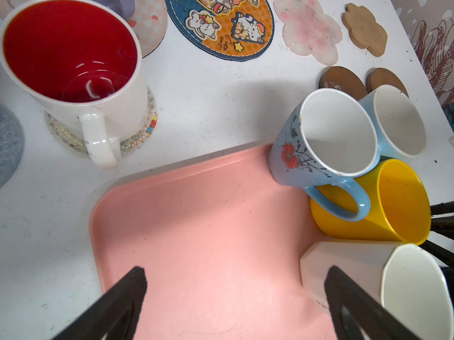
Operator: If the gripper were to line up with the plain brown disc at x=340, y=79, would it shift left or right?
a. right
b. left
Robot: a
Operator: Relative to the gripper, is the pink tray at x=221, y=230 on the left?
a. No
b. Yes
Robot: b
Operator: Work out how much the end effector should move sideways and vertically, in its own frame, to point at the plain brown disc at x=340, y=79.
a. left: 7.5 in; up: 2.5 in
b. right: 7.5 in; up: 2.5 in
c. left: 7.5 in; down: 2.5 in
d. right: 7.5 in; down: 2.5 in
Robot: b
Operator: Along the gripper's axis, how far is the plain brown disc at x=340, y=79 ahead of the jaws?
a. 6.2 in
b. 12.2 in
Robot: b
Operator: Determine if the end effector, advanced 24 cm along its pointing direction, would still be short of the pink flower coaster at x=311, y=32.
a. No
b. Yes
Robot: b
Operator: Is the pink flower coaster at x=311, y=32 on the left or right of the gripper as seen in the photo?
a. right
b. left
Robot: a
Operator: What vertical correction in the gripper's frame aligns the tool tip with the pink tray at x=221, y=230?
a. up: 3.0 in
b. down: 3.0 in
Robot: b
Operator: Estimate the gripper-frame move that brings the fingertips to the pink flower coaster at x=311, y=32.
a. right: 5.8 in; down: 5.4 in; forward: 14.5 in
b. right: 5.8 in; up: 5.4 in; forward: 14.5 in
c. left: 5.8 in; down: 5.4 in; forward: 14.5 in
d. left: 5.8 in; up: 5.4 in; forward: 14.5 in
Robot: b
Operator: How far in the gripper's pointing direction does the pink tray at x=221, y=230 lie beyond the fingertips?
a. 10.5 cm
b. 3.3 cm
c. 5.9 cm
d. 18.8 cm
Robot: a
